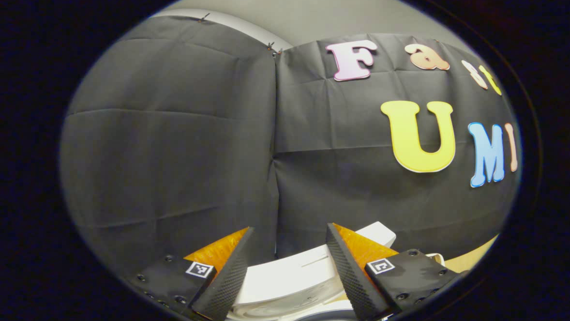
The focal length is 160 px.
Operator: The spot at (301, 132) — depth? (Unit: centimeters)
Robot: Approximately 72.1cm.
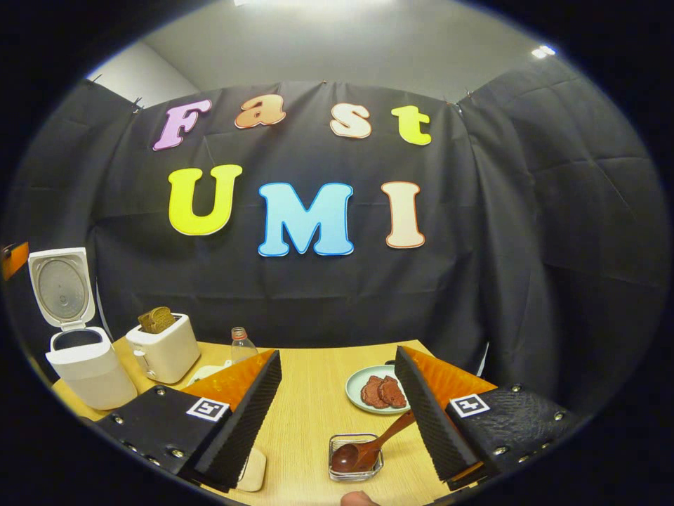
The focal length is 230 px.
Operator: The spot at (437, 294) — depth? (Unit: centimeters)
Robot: Approximately 86.1cm.
